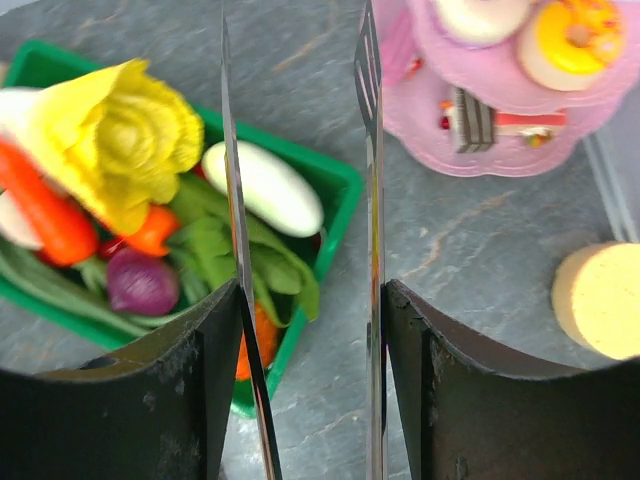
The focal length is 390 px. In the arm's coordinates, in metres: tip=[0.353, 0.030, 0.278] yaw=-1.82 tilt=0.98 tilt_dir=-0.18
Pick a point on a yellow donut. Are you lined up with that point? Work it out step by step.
Yellow donut: pixel (572, 41)
Going straight down, the gripper lands at: (339, 281)
Offset right in the picture ≈ 0.175 m
Offset up in the picture ≈ 0.171 m
Picture right, in the arm's axes = (cos(yaw), sin(yaw)) = (cos(-1.82), sin(-1.82)) = (-0.247, -0.969)
Picture up, in the arm's axes = (-sin(yaw), cos(yaw)) = (0.969, -0.247)
Move = offset right · picture right + offset up · picture up = 0.175 · (-0.247, -0.969) + 0.171 · (0.969, -0.247) = (0.122, -0.212) m
Target = tip + move = (0.353, 0.030) + (0.122, -0.212) = (0.475, -0.182) m
Length of the move = √(0.122² + (-0.212)²) = 0.245 m
Lined up (within 0.02 m)? 0.245 ≥ 0.02, so no
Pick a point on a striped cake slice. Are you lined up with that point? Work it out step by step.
Striped cake slice: pixel (475, 120)
Going straight down, the gripper lands at: (339, 281)
Offset right in the picture ≈ 0.138 m
Offset up in the picture ≈ 0.156 m
Picture right, in the arm's axes = (cos(yaw), sin(yaw)) = (cos(-1.82), sin(-1.82)) = (-0.247, -0.969)
Picture up, in the arm's axes = (-sin(yaw), cos(yaw)) = (0.969, -0.247)
Move = offset right · picture right + offset up · picture up = 0.138 · (-0.247, -0.969) + 0.156 · (0.969, -0.247) = (0.117, -0.172) m
Target = tip + move = (0.353, 0.030) + (0.117, -0.172) = (0.470, -0.142) m
Length of the move = √(0.117² + (-0.172)²) = 0.208 m
Lined up (within 0.02 m)? 0.208 ≥ 0.02, so no
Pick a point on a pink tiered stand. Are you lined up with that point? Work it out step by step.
Pink tiered stand: pixel (500, 100)
Going straight down, the gripper lands at: (339, 281)
Offset right in the picture ≈ 0.129 m
Offset up in the picture ≈ 0.137 m
Picture right, in the arm's axes = (cos(yaw), sin(yaw)) = (cos(-1.82), sin(-1.82)) = (-0.247, -0.969)
Picture up, in the arm's axes = (-sin(yaw), cos(yaw)) = (0.969, -0.247)
Move = offset right · picture right + offset up · picture up = 0.129 · (-0.247, -0.969) + 0.137 · (0.969, -0.247) = (0.101, -0.159) m
Target = tip + move = (0.353, 0.030) + (0.101, -0.159) = (0.454, -0.129) m
Length of the move = √(0.101² + (-0.159)²) = 0.188 m
Lined up (within 0.02 m)? 0.188 ≥ 0.02, so no
